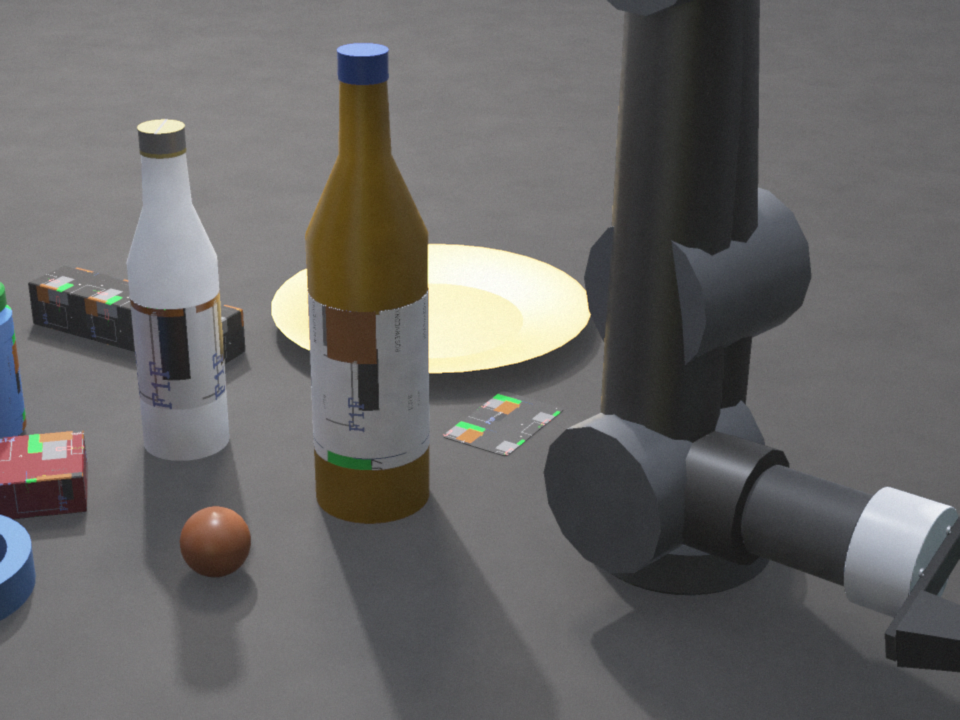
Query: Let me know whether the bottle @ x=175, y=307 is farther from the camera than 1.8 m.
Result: no
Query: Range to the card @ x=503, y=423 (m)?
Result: 1.114
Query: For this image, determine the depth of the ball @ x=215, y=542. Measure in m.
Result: 0.908
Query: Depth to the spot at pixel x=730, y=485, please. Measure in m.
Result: 0.841
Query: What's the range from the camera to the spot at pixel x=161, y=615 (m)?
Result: 0.896
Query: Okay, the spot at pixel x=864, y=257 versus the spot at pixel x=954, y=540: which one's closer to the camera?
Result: spot at pixel x=954, y=540
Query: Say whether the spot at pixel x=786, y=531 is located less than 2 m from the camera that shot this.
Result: yes
